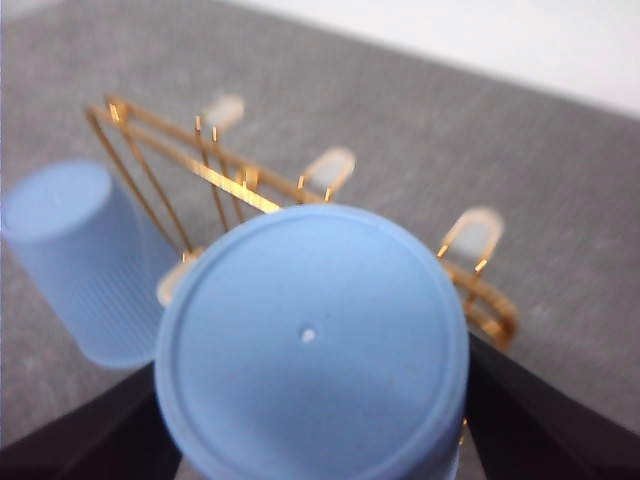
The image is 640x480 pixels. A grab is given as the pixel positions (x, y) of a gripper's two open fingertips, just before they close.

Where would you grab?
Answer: [[300, 204], [366, 198]]

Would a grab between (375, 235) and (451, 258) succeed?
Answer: No

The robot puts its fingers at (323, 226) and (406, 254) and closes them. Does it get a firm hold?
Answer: No

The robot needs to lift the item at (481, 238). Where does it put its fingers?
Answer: [[421, 259], [504, 282]]

